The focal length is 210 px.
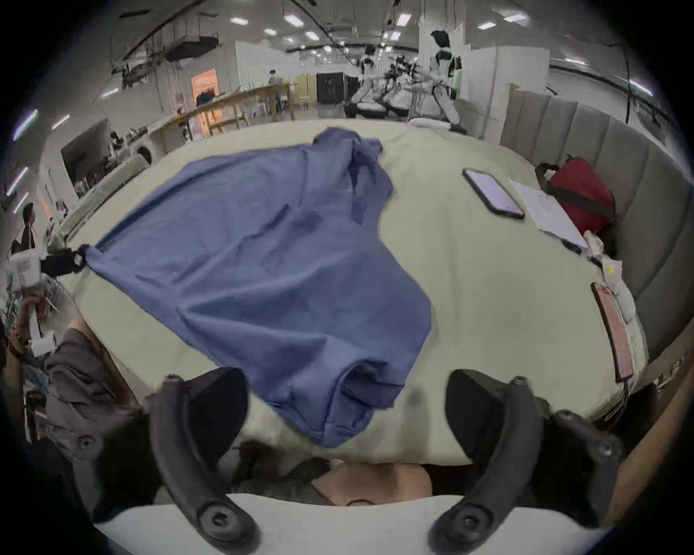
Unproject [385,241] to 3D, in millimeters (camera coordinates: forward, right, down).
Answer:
(208, 40, -38)

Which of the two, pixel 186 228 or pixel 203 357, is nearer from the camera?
pixel 203 357

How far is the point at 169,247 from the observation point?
203 mm

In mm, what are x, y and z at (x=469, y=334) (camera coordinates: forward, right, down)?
(139, 96, 45)

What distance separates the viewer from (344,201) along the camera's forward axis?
0.239 m

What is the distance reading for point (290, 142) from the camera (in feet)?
1.580

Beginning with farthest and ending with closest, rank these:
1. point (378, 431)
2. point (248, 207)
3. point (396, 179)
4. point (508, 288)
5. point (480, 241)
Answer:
1. point (396, 179)
2. point (248, 207)
3. point (480, 241)
4. point (508, 288)
5. point (378, 431)

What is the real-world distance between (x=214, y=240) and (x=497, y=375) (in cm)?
30.7

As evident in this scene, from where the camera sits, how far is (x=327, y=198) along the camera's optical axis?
24.3 centimetres

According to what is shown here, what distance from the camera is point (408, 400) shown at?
0.369ft

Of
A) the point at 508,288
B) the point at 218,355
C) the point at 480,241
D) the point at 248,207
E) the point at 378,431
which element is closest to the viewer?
the point at 378,431

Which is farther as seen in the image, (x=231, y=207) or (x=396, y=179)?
(x=396, y=179)

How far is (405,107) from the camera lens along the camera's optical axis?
129.52 inches

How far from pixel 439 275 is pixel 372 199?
137 millimetres

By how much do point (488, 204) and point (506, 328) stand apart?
226 millimetres

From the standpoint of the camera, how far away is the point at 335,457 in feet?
0.301

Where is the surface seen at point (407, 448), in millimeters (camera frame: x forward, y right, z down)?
(92, 37, 104)

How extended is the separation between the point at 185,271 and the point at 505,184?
57.6cm

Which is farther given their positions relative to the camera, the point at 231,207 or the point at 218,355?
the point at 231,207

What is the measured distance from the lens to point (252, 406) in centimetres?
11.0

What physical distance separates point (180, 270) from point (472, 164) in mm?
605

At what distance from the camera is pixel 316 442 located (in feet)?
0.319

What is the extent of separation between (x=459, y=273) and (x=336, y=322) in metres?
0.128
